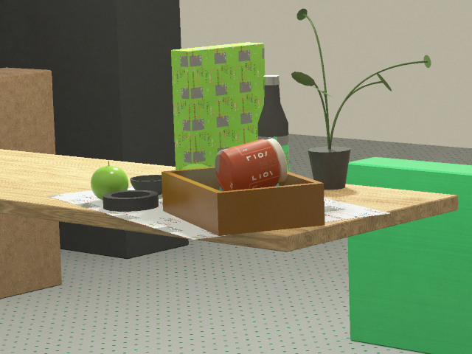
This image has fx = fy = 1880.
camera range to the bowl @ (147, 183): 3.68 metres
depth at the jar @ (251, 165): 3.34 metres
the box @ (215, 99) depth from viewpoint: 3.73 metres
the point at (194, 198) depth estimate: 3.35 metres
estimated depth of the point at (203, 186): 3.31 metres
